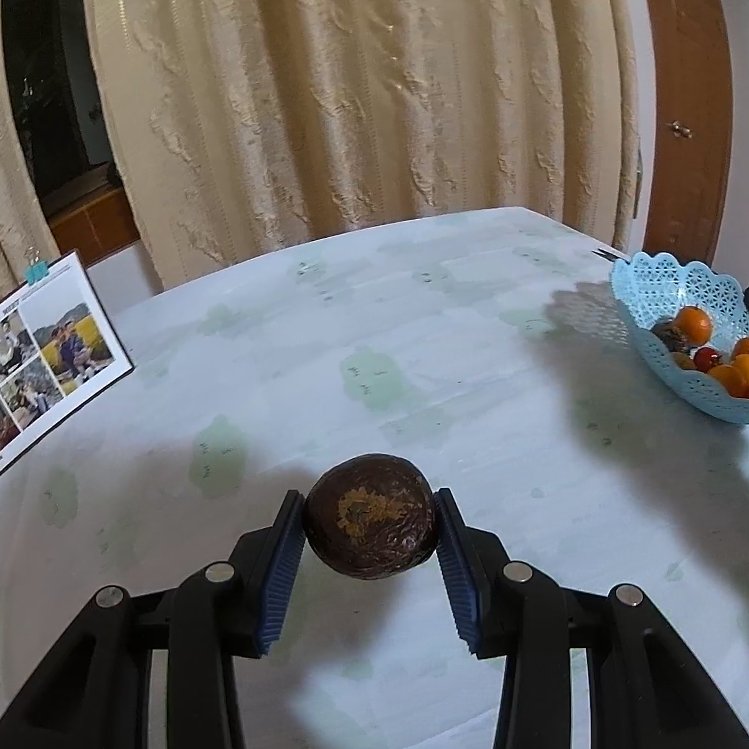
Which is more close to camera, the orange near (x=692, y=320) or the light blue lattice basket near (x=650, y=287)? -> The orange.
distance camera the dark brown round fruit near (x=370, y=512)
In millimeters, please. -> 104 mm.
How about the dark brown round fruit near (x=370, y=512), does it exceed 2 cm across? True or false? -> True.
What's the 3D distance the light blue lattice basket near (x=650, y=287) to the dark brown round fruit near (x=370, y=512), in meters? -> 0.347 m.
